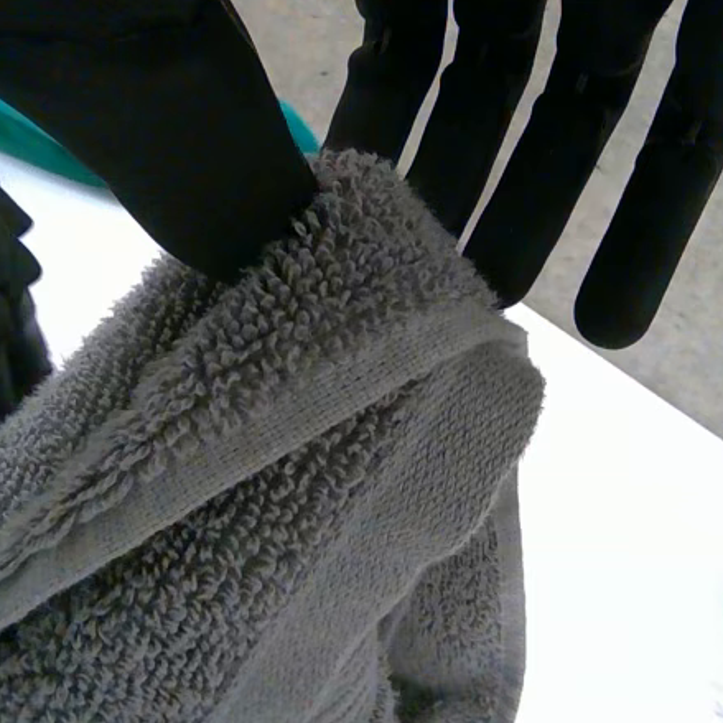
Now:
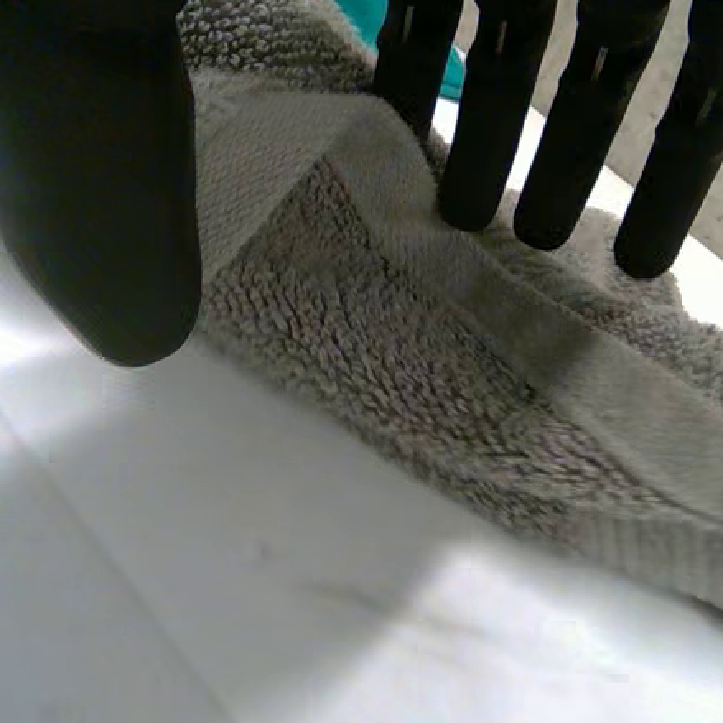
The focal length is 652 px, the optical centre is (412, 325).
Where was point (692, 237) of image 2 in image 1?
[563, 331]
